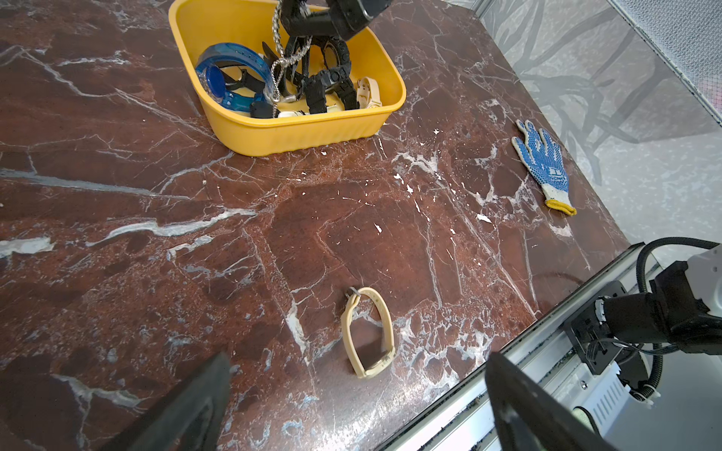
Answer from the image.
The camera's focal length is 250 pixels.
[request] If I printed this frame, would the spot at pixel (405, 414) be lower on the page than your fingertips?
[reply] Yes
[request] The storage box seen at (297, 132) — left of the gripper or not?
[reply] Yes
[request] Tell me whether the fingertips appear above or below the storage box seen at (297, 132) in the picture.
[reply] Below
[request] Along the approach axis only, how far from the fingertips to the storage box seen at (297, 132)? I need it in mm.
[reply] 213 mm
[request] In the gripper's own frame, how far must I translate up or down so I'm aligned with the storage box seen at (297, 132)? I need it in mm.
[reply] 49 mm up
